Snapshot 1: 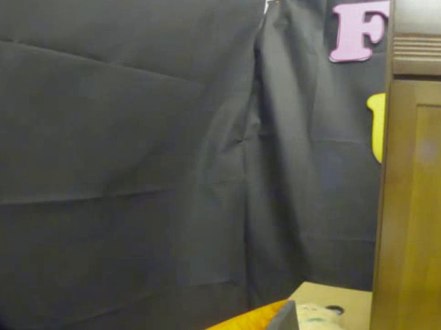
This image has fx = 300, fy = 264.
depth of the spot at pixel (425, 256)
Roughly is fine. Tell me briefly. About 250 mm.
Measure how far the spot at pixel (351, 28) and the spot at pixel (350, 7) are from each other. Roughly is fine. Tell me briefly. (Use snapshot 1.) roughly 126 mm
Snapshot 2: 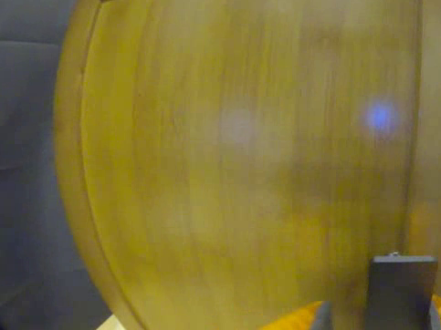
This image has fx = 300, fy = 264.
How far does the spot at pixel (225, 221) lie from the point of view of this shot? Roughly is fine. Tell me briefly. Roughly 151 mm from the viewpoint.
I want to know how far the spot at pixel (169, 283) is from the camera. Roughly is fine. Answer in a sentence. It's roughly 183 mm from the lens.
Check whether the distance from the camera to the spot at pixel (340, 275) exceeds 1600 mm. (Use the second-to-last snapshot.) No
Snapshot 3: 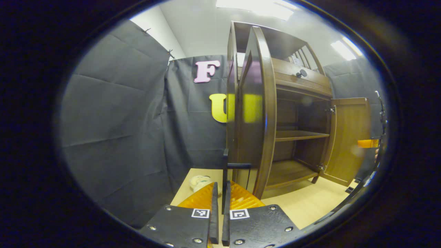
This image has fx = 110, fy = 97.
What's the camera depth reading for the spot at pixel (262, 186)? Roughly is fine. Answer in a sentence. It's about 99 mm away.
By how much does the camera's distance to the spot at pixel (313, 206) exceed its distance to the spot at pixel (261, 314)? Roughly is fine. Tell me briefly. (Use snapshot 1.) Around 885 mm deeper.
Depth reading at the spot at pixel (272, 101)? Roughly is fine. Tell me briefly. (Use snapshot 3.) Close to 97 mm.
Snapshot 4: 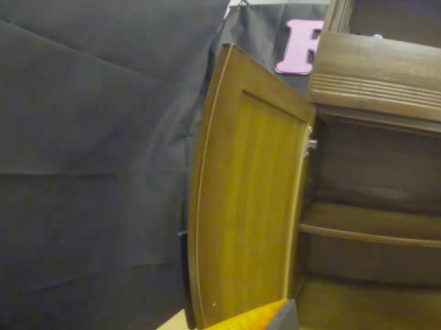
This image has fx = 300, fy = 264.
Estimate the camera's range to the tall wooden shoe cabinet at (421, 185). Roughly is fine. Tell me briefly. Close to 559 mm.
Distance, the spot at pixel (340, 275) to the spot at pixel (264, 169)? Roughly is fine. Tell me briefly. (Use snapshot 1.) About 545 mm apart.
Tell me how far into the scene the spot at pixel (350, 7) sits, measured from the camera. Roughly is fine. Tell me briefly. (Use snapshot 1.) About 998 mm from the camera.
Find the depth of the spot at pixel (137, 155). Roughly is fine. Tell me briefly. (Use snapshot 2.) Around 163 mm.
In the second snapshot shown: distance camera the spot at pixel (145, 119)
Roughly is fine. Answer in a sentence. Its depth is about 155 mm.
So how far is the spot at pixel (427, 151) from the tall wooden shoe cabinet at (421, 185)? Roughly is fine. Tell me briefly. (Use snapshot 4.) Straight line: 96 mm.
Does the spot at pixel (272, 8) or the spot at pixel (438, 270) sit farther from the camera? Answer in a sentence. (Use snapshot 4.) It would be the spot at pixel (272, 8).
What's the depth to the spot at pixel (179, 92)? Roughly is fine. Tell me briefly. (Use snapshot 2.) Roughly 144 mm from the viewpoint.
